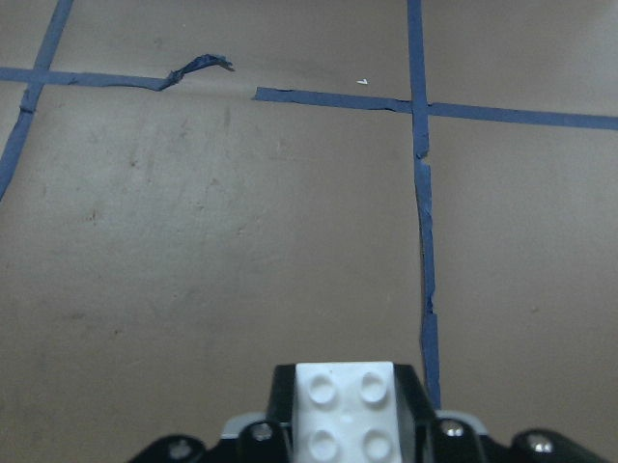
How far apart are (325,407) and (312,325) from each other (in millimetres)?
91

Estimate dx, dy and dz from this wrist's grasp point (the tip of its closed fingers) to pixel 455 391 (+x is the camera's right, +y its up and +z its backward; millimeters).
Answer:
(60, -22, -63)

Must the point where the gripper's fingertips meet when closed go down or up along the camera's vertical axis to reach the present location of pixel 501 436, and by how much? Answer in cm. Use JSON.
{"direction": "down", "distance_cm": 4.1}

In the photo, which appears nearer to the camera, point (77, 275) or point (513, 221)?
point (77, 275)

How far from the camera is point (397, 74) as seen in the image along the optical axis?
0.967 feet

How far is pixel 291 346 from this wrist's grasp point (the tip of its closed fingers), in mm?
70

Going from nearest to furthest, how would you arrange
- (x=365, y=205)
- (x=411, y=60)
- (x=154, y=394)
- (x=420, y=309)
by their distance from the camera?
(x=154, y=394)
(x=420, y=309)
(x=365, y=205)
(x=411, y=60)

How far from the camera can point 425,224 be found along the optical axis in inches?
10.07

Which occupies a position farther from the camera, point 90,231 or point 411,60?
point 411,60

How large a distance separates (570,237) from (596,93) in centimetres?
11.2

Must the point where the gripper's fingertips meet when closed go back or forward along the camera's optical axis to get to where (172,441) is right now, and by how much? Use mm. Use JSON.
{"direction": "back", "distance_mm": 54}

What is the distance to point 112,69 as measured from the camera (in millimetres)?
285

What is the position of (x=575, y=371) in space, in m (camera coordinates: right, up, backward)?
(0.135, -0.072, -0.229)

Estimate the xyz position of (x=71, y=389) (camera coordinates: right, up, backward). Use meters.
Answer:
(-0.114, -0.075, -0.214)

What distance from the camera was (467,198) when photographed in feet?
0.86

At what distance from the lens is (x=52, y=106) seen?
0.894ft

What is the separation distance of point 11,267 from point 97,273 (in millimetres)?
45

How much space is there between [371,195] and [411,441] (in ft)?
0.50

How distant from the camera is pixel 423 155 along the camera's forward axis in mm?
273

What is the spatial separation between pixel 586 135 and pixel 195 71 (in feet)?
0.83

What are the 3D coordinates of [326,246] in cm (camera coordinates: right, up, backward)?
(0.9, -0.8, -24.8)

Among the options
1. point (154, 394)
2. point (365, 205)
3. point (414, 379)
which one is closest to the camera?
point (414, 379)

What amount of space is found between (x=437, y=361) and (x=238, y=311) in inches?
4.14

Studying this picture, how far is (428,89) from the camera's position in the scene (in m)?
0.29

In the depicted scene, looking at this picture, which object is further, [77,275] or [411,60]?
[411,60]

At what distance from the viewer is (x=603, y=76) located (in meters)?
0.30

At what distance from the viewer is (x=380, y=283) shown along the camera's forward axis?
0.24m
